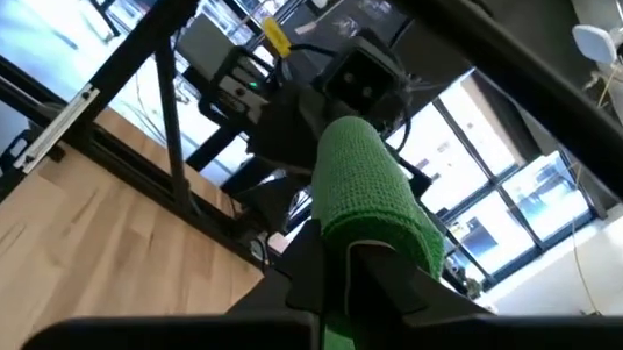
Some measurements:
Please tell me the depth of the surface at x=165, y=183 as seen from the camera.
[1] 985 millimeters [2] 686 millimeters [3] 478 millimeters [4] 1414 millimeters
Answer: 2
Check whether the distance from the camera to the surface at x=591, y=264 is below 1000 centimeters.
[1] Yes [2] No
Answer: 1
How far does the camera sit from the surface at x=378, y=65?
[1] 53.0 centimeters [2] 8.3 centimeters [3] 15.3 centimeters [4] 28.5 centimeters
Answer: 4
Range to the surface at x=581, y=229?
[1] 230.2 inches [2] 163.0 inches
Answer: 2
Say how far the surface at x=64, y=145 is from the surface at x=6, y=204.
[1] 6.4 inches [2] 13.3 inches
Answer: 1
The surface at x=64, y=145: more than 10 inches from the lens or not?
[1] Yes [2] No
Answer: 1
